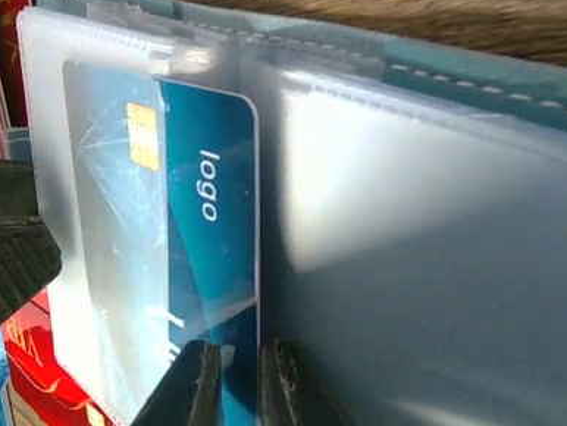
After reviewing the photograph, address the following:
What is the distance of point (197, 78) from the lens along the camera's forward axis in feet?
0.283

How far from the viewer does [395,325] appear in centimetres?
7.9

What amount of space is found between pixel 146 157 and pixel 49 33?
37mm

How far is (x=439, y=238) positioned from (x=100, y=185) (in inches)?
2.72

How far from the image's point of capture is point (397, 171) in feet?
0.232

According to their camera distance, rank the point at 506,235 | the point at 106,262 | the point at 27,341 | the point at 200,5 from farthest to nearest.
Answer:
the point at 27,341
the point at 106,262
the point at 200,5
the point at 506,235

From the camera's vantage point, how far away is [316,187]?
3.12 inches

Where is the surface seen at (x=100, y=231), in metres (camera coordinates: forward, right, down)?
(0.117, -0.038, 0.004)

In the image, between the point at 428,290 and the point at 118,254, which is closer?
the point at 428,290

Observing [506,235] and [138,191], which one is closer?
[506,235]

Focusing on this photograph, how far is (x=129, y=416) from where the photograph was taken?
0.429 feet

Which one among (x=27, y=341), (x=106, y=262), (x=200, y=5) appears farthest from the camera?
(x=27, y=341)

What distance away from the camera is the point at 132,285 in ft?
0.371

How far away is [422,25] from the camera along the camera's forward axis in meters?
0.071

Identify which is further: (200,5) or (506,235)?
(200,5)

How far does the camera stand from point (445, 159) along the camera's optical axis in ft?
0.217

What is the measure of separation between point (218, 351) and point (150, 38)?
5.0 centimetres

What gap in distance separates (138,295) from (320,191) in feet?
0.167

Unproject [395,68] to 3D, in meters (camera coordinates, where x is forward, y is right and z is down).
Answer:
(0.072, 0.014, -0.018)

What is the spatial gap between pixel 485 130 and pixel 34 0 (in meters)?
0.125

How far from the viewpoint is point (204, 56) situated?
0.084 meters

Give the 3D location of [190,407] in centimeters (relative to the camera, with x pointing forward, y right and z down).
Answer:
(7.1, -1.1, 2.4)

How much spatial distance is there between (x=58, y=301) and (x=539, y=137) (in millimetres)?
123
